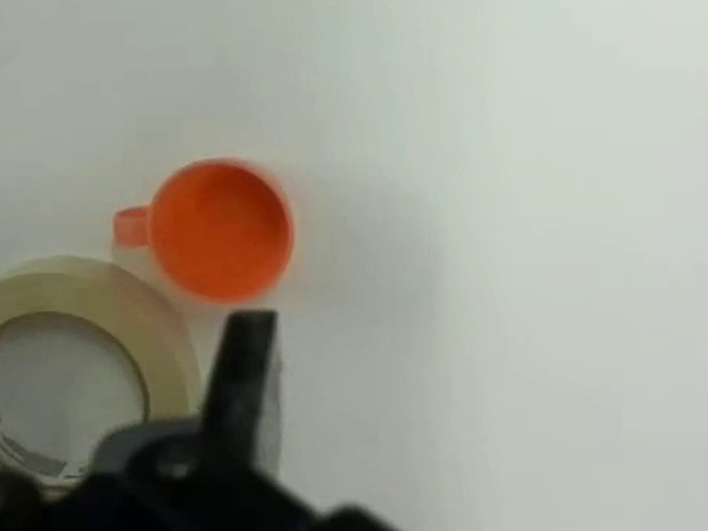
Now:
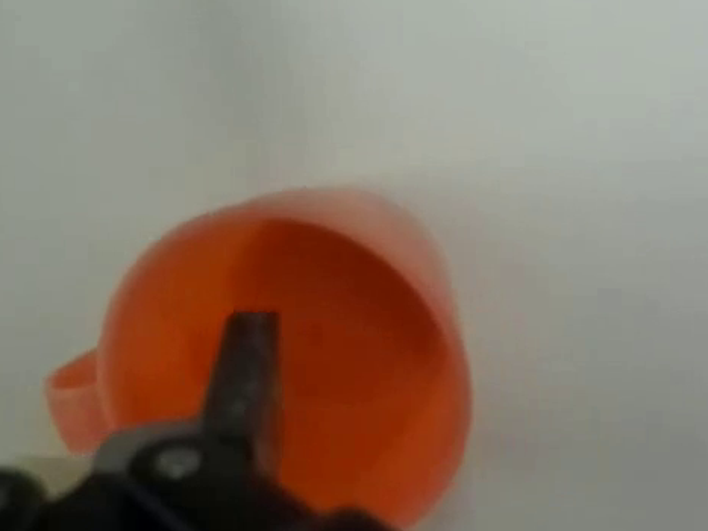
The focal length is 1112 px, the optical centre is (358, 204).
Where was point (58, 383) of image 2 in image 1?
[121, 214]
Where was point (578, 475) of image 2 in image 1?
[329, 295]
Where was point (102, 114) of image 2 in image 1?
[159, 100]
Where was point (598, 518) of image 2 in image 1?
[334, 315]
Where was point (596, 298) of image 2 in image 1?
[352, 220]
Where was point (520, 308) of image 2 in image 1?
[320, 219]
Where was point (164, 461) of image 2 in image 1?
on the gripper
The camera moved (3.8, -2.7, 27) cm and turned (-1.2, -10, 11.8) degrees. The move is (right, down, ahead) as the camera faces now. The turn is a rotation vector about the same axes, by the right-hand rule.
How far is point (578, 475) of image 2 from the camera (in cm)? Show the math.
In image 1: (329, 295)
Lens distortion: small
Without the rotation = (329, 295) rotated by (1.2, 10, -11.8) degrees = (540, 257)
Parallax in y = 257 - 475 = -218 px
Pixels from centre = 257 - 204 = 53 px
Depth = (focal length * move down - pixels from centre * move ahead) / parallax = (1112 * (-2.7) - 53 * 27) / (-218) = (-3002.4 - 1431) / (-218) = -4433.4 / (-218) = 20.3 cm
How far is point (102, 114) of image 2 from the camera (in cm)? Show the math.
In image 1: (159, 100)
Lens distortion: small
Without the rotation = (159, 100) rotated by (1.2, 10, -11.8) degrees = (335, 101)
Parallax in x = 335 - 102 = 233 px
Pixels from centre = 335 - 358 = -23 px
Depth = (focal length * move right - pixels from centre * move ahead) / parallax = (1112 * 3.8 - (-23) * 27) / 233 = (4225.6 - (-621)) / 233 = 4846.6 / 233 = 20.8 cm
